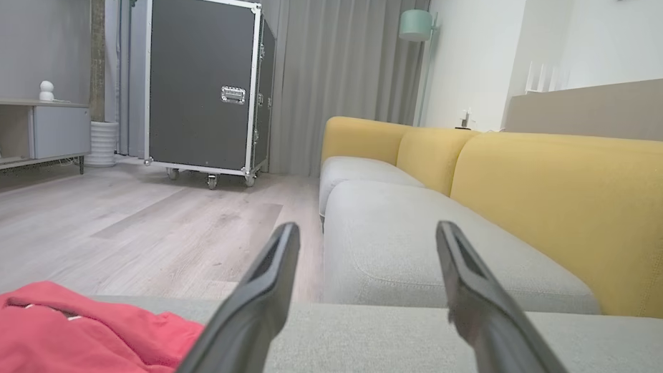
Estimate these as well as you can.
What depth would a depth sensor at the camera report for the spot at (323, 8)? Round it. 12 ft
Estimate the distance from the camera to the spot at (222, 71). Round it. 8 ft
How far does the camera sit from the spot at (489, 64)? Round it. 7 ft
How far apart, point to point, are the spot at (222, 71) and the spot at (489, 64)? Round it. 6 ft
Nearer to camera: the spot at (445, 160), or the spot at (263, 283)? the spot at (263, 283)
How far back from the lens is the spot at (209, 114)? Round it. 8 ft
